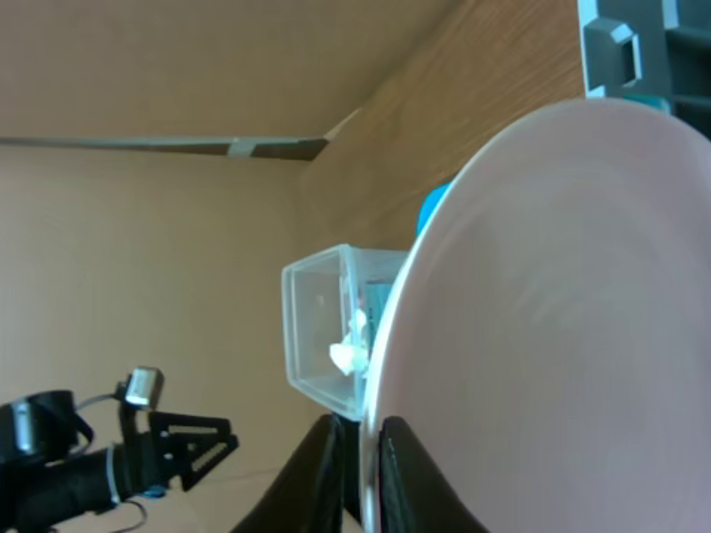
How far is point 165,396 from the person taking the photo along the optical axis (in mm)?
976

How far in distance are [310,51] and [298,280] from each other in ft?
1.17

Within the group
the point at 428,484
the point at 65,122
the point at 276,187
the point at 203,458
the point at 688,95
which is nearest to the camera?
the point at 428,484

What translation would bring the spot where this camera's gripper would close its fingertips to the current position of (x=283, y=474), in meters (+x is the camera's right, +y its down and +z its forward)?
(-0.011, -0.005, -0.026)

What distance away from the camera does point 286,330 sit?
2.544 feet

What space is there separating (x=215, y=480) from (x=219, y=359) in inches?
9.77

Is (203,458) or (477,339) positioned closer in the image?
(477,339)

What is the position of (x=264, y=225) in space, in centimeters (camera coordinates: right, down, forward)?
(-20.5, -9.2, 108.4)

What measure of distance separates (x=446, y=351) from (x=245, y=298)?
96.2 centimetres

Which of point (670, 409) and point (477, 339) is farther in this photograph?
point (670, 409)

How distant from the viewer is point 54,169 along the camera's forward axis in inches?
37.01

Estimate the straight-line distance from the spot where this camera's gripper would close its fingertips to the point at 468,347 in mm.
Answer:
49

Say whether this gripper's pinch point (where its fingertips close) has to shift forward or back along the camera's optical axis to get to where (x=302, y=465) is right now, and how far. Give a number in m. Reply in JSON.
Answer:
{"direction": "back", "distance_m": 0.024}

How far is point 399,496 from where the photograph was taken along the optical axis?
0.212 ft

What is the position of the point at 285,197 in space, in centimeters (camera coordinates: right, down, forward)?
(-16.2, -15.8, 110.8)

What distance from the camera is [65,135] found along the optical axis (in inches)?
33.45

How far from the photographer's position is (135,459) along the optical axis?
45.8 cm

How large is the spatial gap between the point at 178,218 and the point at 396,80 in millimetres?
605

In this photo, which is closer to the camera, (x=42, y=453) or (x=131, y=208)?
(x=42, y=453)

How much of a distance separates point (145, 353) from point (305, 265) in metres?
0.47

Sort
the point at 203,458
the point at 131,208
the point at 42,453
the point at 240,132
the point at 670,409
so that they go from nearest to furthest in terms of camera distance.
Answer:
the point at 670,409
the point at 42,453
the point at 203,458
the point at 240,132
the point at 131,208

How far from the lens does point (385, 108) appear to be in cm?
64.3

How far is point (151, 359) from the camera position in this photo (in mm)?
974

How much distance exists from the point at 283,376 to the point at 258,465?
19.2 centimetres

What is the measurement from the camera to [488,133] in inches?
17.25

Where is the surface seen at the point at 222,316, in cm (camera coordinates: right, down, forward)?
(-28.3, 10.6, 103.1)

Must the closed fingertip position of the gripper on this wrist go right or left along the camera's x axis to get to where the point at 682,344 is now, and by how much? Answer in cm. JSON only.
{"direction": "right", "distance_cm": 11.3}
